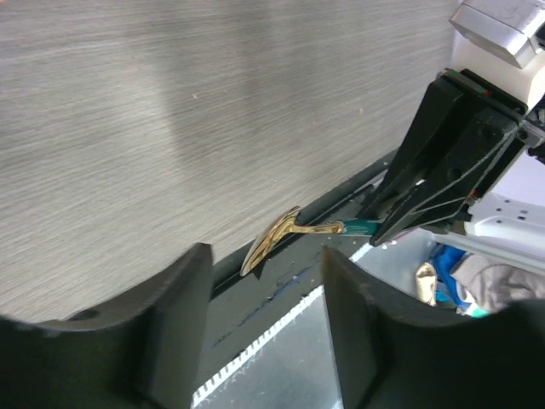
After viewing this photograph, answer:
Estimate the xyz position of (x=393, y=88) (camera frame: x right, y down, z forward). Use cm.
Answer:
(19.9, -19.5, 55.0)

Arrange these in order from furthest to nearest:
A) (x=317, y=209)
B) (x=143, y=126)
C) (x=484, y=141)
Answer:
1. (x=317, y=209)
2. (x=143, y=126)
3. (x=484, y=141)

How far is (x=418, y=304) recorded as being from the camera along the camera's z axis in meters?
0.075

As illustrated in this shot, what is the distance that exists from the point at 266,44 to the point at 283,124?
8.7 cm

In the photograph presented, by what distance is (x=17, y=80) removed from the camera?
206 millimetres

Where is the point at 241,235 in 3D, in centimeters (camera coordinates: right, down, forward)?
(-3.7, 3.3, 38.4)

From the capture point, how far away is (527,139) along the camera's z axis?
0.205 m

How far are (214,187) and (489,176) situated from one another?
0.240m

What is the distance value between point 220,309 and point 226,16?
0.305m

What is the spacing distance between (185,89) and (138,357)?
0.266m

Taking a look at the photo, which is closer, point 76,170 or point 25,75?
point 25,75

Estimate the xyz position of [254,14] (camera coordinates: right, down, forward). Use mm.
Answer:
(-18, -184, 318)

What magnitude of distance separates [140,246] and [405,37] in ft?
1.684

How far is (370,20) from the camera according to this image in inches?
17.88

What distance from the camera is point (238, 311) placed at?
41.2 centimetres

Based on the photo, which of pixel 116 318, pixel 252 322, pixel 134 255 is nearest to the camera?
pixel 116 318

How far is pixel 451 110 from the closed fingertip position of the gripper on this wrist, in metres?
0.161

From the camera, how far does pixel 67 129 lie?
23.3 centimetres

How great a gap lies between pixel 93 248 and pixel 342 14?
383 millimetres

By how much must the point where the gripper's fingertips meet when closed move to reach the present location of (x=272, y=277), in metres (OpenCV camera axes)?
(0.003, 0.076, 0.297)

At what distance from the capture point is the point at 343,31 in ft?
1.378

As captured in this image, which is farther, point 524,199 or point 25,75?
point 524,199

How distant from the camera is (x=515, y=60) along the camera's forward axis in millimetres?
178

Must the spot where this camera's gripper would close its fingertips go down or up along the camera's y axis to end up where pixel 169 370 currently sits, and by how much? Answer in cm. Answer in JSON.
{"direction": "down", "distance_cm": 2.1}

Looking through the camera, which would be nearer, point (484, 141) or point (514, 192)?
point (484, 141)

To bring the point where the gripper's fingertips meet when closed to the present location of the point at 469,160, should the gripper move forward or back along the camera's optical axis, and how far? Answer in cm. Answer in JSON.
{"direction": "forward", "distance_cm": 6.6}

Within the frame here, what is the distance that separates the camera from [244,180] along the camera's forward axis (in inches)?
14.42
